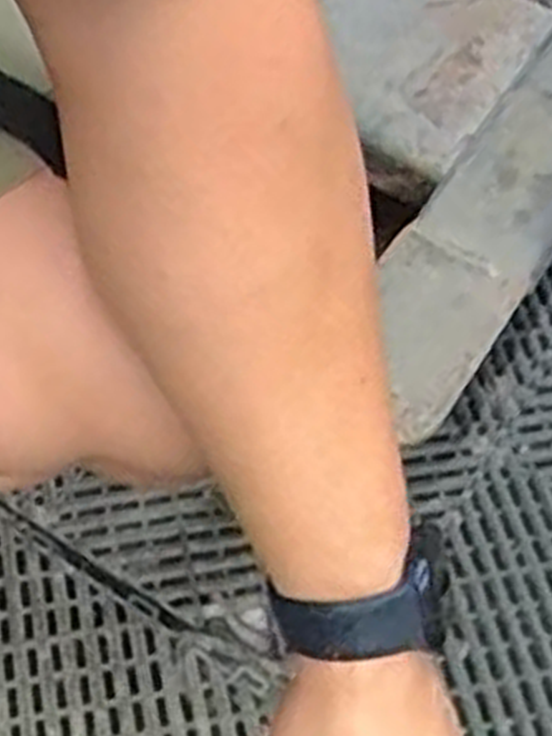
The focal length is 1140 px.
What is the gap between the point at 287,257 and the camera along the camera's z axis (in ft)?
1.165

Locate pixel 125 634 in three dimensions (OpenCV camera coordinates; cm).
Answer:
(-8.4, 14.8, 63.3)

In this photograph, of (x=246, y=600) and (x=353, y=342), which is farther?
(x=246, y=600)

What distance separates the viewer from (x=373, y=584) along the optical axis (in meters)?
0.396

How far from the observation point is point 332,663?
0.406 m

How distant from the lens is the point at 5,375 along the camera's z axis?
411mm

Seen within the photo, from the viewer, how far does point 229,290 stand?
0.355 metres

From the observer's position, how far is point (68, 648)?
626mm

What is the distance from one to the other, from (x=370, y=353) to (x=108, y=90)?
128mm

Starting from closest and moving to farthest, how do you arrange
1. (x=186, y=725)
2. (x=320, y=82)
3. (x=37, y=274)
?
1. (x=320, y=82)
2. (x=37, y=274)
3. (x=186, y=725)

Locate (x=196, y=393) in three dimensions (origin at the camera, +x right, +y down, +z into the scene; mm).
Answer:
(-27, 9, 381)

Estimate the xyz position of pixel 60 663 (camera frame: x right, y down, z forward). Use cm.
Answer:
(-11.8, 16.2, 62.0)

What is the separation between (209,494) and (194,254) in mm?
351

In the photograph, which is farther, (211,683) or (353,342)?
(211,683)

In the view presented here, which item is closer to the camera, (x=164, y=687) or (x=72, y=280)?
(x=72, y=280)

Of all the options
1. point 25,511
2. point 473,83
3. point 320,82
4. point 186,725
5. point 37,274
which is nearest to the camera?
point 320,82

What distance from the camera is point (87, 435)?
0.428 m

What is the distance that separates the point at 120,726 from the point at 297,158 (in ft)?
1.221

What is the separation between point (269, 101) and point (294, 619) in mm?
181

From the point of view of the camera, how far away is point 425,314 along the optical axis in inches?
25.57

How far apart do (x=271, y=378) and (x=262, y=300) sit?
0.027 metres

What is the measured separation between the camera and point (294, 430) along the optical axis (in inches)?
14.85

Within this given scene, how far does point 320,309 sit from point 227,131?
6.6 cm
